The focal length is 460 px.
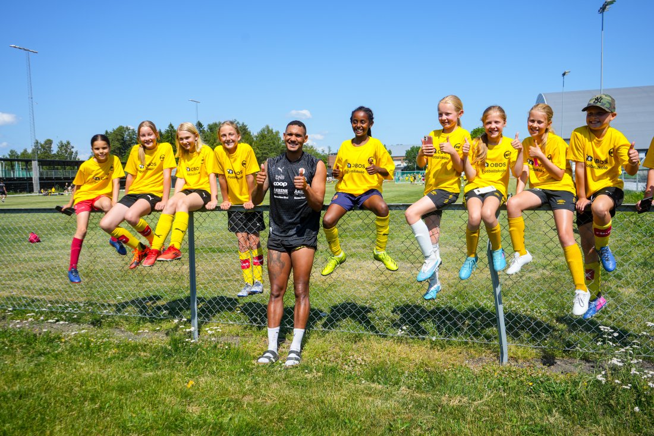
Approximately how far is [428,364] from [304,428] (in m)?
1.69

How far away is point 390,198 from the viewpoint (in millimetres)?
29297

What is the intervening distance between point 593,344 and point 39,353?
6143 millimetres

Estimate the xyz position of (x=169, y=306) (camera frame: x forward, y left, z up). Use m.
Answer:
(6.89, 2.37, -1.33)

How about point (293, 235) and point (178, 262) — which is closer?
point (293, 235)

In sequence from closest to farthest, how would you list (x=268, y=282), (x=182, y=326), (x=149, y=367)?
(x=149, y=367) < (x=182, y=326) < (x=268, y=282)

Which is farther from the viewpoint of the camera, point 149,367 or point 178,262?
point 178,262

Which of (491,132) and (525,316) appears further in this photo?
(525,316)

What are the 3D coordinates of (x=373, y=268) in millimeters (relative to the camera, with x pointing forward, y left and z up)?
(8859, -902, -977)

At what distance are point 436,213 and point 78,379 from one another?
13.0 ft

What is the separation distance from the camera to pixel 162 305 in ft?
22.8

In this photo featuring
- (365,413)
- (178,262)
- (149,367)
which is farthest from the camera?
(178,262)

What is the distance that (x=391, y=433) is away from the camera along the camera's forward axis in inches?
138

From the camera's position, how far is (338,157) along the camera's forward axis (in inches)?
218

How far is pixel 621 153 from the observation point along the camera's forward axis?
4.57 metres

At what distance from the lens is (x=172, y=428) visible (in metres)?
3.57

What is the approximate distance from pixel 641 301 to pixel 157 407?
6.38 m

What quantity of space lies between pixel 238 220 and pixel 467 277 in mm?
2985

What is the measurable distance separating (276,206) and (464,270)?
2.10 metres

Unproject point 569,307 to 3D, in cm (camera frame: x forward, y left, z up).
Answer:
(630, -333, -123)

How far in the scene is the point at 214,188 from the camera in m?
5.67

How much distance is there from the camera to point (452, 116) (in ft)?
16.7

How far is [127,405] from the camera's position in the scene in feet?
12.7
